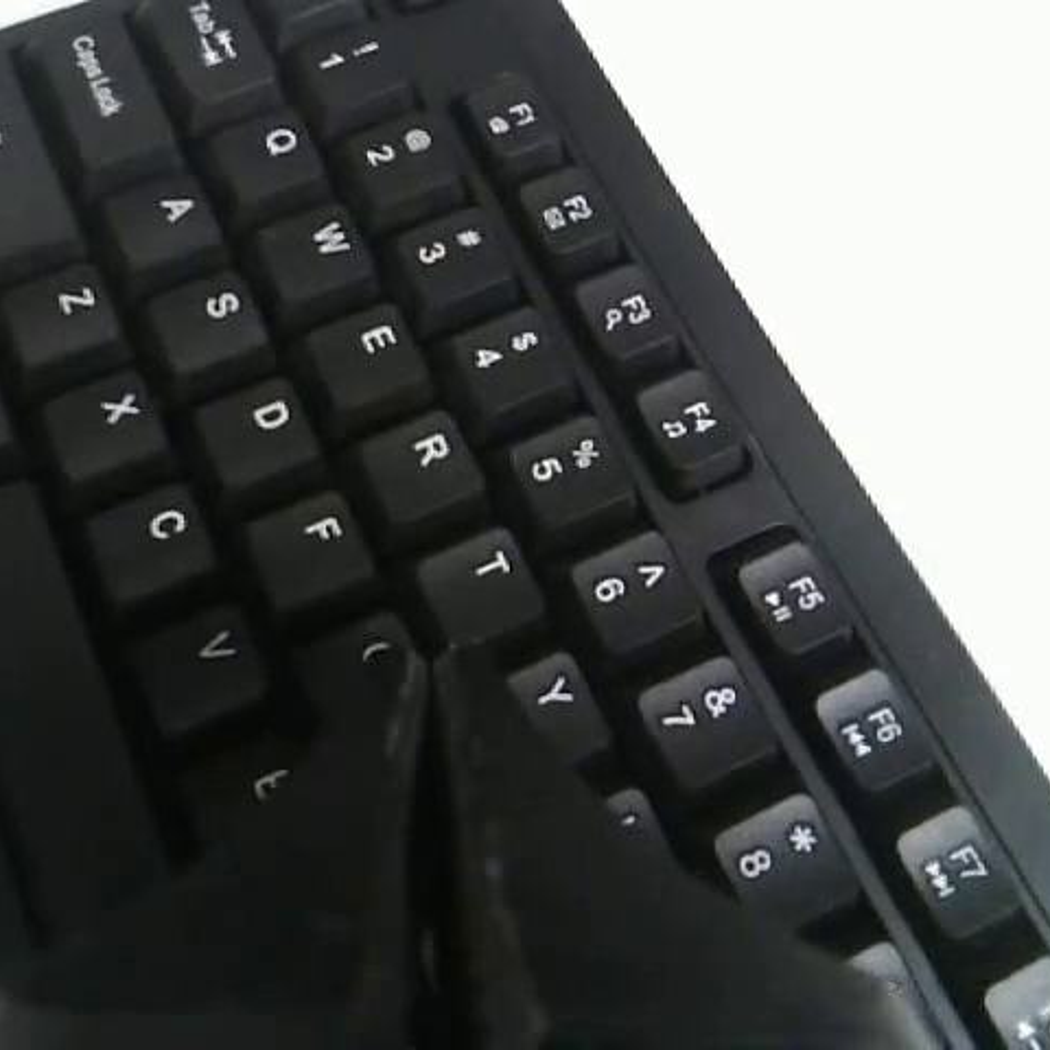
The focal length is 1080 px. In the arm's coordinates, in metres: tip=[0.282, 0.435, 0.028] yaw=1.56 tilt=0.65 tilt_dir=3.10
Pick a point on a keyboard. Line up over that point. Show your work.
Keyboard: at (208, 355)
Spot straight below the gripper: (419, 788)
Error right in the picture ≈ -0.032 m
Error up in the picture ≈ 0.060 m
Picture right, in the arm's axes = (cos(yaw), sin(yaw)) = (cos(1.56), sin(1.56)) = (0.011, 1.000)
Picture up, in the arm's axes = (-sin(yaw), cos(yaw)) = (-1.000, 0.011)
Move = error right × picture right + error up × picture up = -0.032 × (0.011, 1.000) + 0.060 × (-1.000, 0.011) = (-0.060, -0.031) m
Goal = tip + move = (0.282, 0.435) + (-0.060, -0.031) = (0.222, 0.404) m
Length of the move = √((-0.060)² + (-0.031)²) = 0.068 m
Lined up already (within 0.02 m)? 0.068 ≥ 0.02, so no
